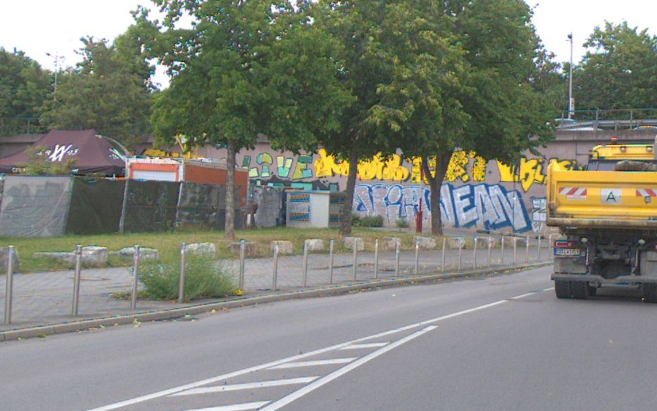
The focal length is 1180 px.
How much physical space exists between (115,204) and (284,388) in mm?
29357

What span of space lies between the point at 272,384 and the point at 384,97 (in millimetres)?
31203

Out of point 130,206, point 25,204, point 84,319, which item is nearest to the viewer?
point 84,319

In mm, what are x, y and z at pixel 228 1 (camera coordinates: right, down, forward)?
(-2881, -5597, 34515)

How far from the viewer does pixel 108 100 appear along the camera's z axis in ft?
231

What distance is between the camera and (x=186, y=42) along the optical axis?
36.6 metres

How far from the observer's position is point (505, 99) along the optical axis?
4917 centimetres

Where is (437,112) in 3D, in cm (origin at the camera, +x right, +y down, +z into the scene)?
(385, -312, 4145)

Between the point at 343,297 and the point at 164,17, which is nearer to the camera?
the point at 343,297

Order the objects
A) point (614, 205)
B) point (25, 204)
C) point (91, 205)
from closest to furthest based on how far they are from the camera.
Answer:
point (614, 205)
point (25, 204)
point (91, 205)

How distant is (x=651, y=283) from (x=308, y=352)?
37.2 feet

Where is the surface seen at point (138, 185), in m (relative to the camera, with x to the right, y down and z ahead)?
(-6.37, -0.64, 40.64)

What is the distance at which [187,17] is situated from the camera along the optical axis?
36903 mm

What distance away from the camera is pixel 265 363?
12.5 m

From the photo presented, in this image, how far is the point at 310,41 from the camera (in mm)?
34465

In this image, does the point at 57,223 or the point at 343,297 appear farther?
the point at 57,223

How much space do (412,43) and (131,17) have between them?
1307cm

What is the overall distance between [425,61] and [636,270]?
19.0 metres

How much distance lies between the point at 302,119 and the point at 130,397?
27466 millimetres

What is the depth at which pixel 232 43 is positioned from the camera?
118 feet

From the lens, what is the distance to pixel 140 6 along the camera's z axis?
35230mm

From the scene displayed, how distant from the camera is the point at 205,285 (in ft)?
64.1

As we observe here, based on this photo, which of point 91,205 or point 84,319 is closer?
point 84,319
